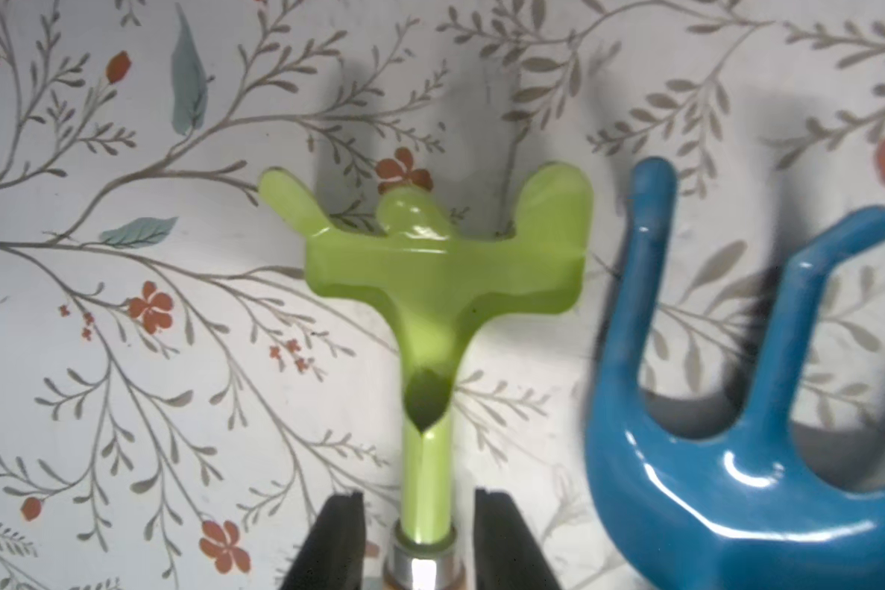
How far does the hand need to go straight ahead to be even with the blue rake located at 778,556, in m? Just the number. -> 0.007
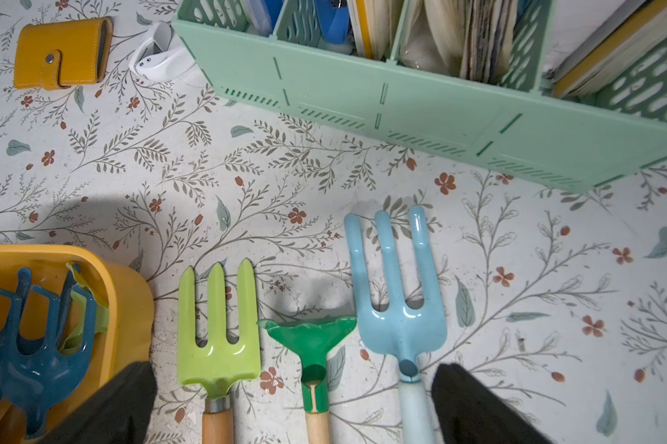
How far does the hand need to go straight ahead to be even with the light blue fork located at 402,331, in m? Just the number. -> 0.102
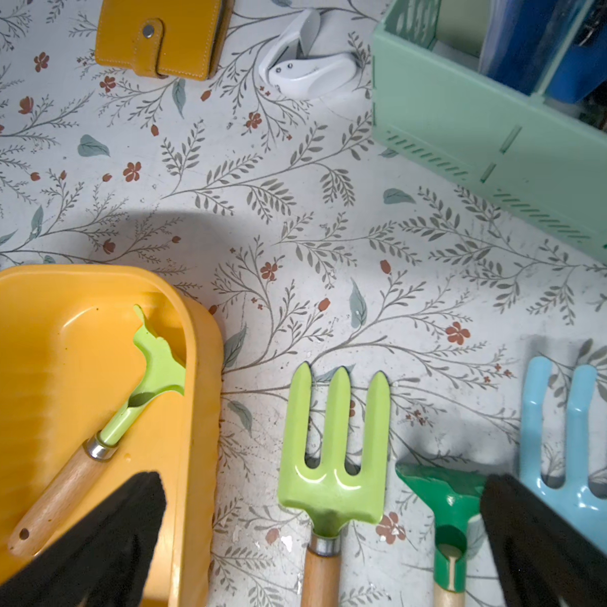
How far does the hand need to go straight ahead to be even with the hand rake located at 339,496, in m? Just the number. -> 0.086
